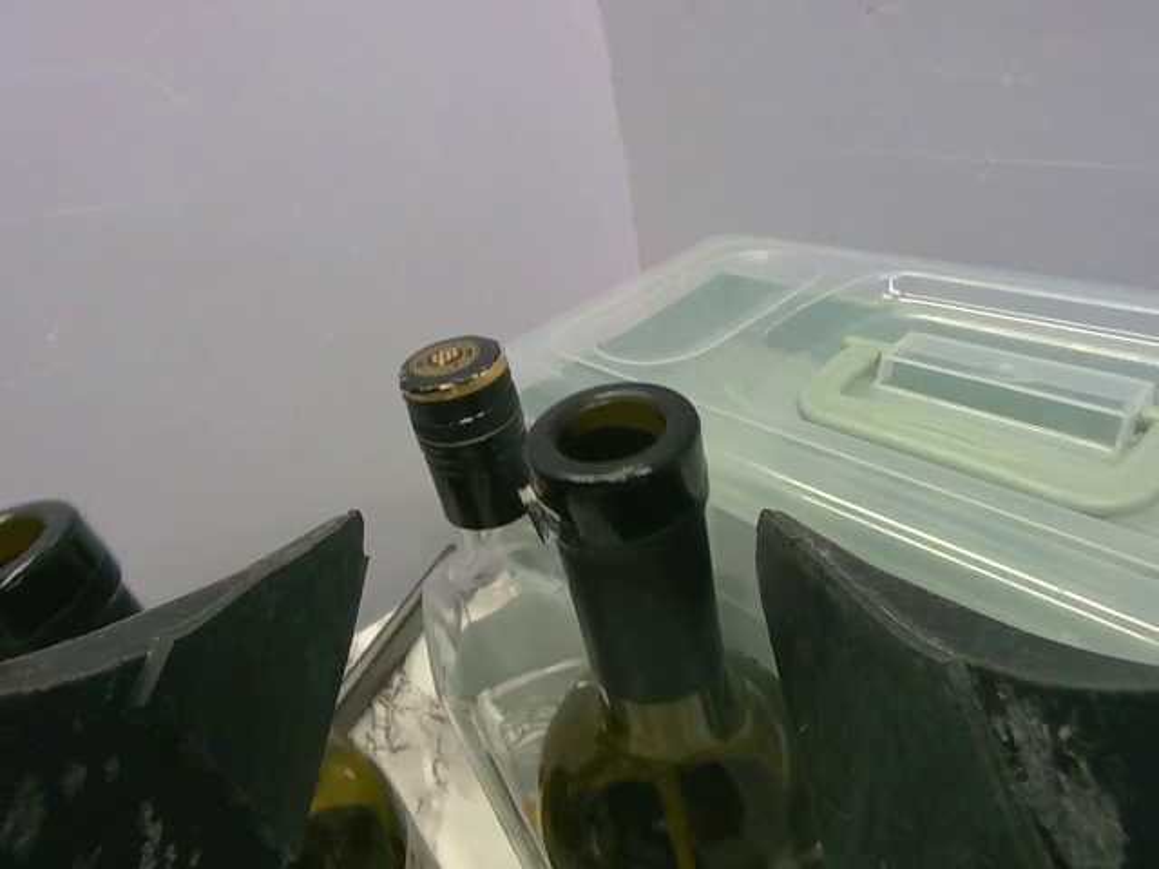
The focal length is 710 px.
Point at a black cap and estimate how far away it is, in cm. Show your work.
Position in the image: (457, 384)
Edge pixels: (443, 340), (500, 523)
Size in pixels = √((500 − 443)² + (523 − 340)²) = 192 px
True size ≈ 5.1 cm
Depth = focal length × true size ÷ size in pixels = 710 × 5.1 ÷ 192 = 18.9 cm
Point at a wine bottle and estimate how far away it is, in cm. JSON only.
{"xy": [665, 773], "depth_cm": 14.7}
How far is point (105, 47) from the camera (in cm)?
34.0
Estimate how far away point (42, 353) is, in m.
0.361
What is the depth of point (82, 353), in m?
0.371
